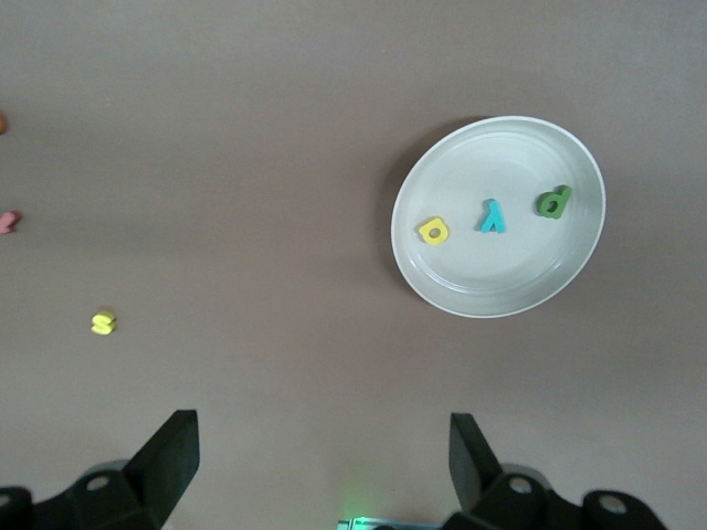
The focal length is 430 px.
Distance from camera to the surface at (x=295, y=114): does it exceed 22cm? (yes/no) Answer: yes
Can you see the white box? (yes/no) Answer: no
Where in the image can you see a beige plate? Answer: (x=442, y=282)
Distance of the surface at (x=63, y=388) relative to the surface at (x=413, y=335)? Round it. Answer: approx. 42cm
